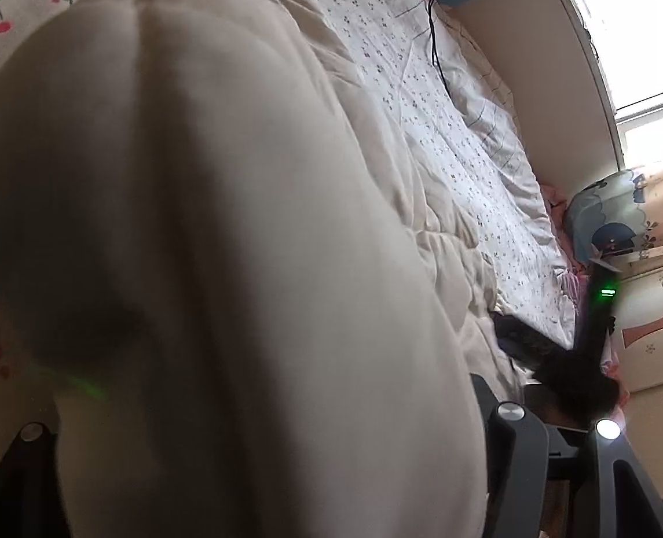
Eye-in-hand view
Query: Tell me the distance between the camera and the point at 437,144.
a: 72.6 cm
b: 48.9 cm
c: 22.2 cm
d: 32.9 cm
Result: b
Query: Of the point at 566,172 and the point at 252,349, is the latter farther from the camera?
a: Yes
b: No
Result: b
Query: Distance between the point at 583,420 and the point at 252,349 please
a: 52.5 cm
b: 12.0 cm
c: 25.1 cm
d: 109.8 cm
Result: c
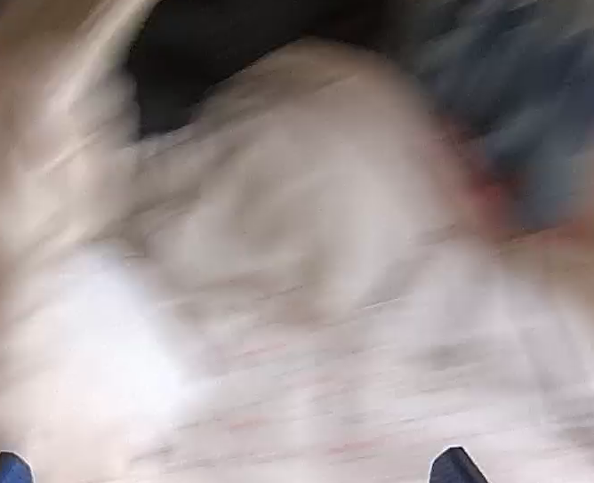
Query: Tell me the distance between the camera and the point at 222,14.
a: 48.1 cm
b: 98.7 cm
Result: a
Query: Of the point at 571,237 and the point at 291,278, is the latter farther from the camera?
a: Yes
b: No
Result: b
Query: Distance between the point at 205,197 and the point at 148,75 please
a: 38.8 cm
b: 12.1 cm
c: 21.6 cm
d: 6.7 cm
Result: b
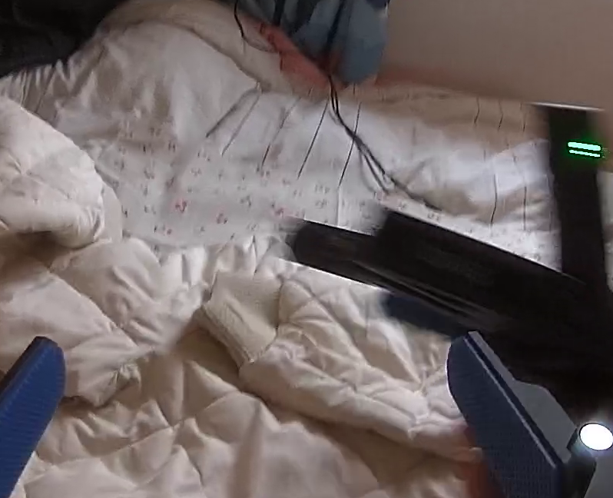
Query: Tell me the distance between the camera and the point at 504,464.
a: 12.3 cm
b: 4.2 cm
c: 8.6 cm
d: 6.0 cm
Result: c
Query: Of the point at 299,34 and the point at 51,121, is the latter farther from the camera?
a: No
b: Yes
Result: a
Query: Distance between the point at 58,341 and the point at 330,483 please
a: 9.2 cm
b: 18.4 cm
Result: b
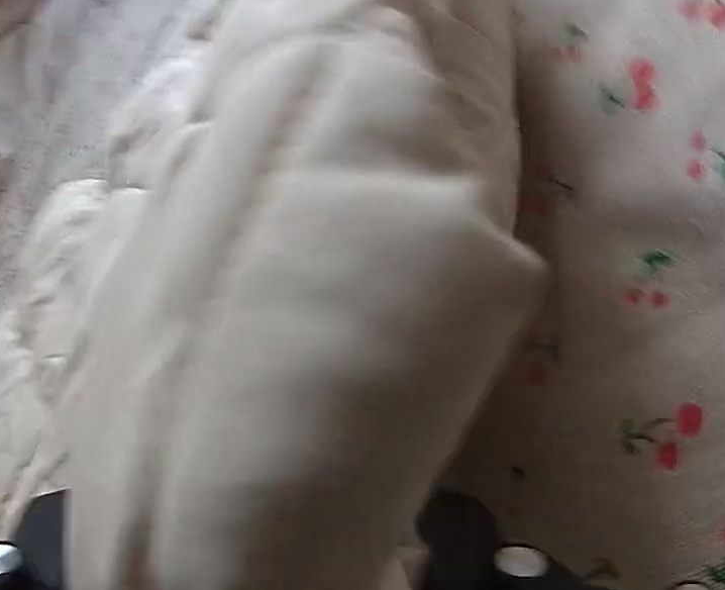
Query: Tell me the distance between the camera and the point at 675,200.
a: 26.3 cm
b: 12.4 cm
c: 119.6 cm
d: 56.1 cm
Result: b
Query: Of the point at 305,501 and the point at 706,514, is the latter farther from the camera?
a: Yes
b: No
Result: a
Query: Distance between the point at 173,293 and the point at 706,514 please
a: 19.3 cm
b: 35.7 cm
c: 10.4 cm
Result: c
